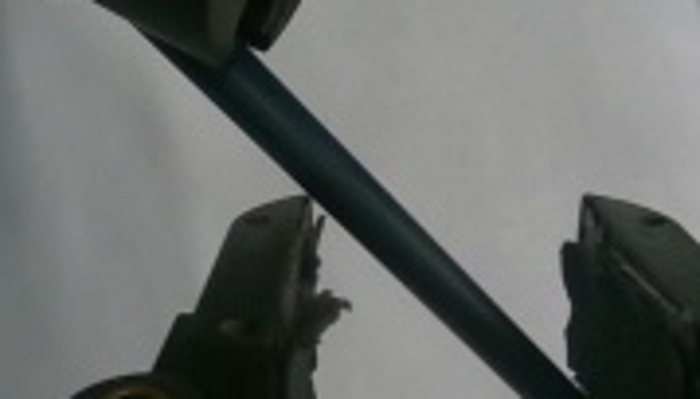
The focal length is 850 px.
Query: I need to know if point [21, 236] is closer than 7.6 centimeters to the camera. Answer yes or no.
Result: No
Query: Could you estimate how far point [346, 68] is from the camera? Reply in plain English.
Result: The distance between the lens and point [346, 68] is 18.6 centimeters.
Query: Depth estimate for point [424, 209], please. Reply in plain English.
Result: The distance between the lens and point [424, 209] is 18.7 centimeters.
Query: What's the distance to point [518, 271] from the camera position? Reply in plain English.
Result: In this image, the depth of point [518, 271] is roughly 19.6 centimeters.
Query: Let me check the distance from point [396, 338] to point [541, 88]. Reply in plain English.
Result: The distance separating point [396, 338] and point [541, 88] is roughly 7.9 centimeters.
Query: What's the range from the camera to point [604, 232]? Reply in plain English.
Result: Seen from the camera, point [604, 232] lies at a depth of 9.6 centimeters.
